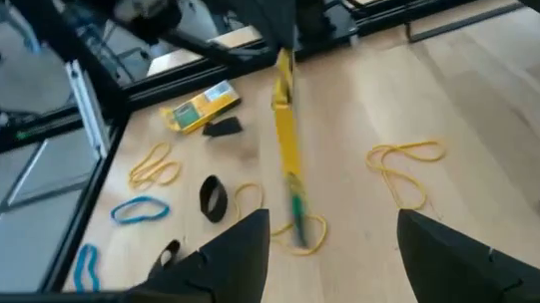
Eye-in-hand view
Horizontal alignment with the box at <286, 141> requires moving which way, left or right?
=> left
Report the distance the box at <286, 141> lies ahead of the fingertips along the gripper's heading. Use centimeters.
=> 5.5 centimeters
